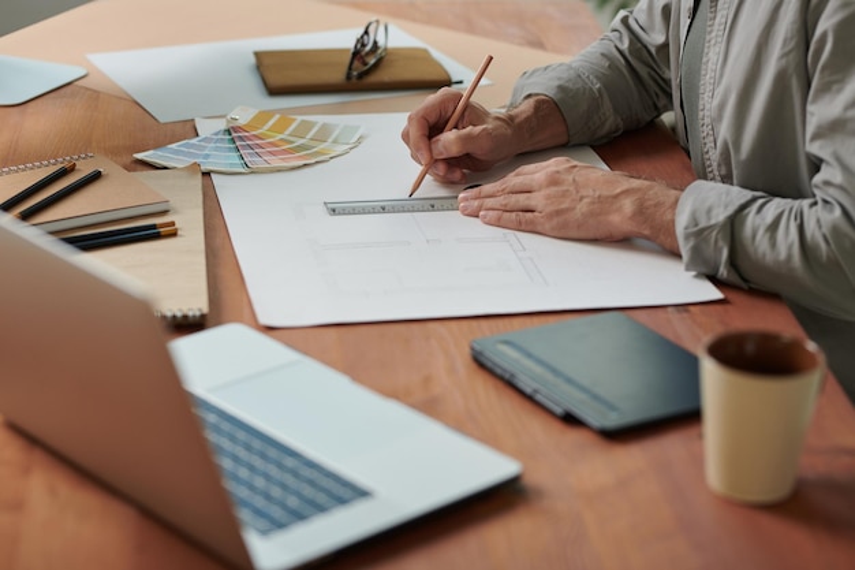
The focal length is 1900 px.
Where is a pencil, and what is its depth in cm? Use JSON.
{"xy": [455, 118], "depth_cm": 186.1}
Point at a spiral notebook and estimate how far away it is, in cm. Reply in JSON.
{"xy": [170, 254], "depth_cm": 158.1}
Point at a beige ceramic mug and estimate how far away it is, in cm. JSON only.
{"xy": [757, 412], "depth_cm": 123.0}
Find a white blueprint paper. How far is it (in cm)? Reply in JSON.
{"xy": [419, 249], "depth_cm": 163.6}
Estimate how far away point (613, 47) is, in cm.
203.2
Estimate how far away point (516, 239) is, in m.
1.67
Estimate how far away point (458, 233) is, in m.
1.68
